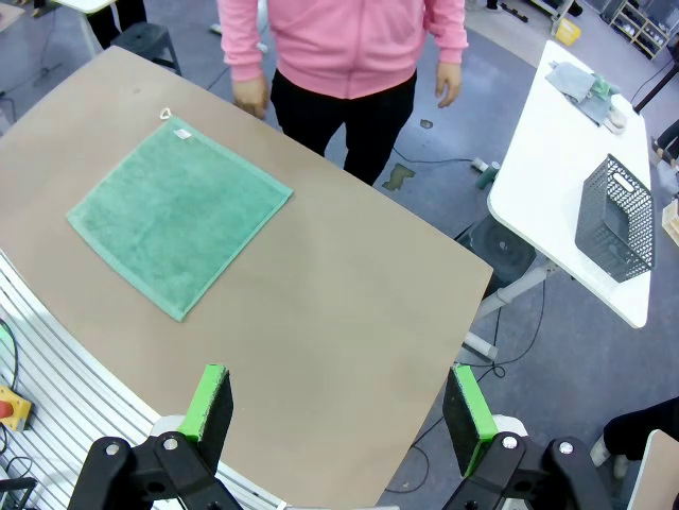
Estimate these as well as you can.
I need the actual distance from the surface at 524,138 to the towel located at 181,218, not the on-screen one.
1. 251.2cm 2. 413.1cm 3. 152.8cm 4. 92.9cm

4

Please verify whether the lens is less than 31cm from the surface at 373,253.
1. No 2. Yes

1

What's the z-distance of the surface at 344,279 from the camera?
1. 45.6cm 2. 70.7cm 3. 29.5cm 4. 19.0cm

2

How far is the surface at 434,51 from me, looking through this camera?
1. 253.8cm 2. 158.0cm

1

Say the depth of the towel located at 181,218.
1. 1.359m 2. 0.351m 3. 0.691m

3

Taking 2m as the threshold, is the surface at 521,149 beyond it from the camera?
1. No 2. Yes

1

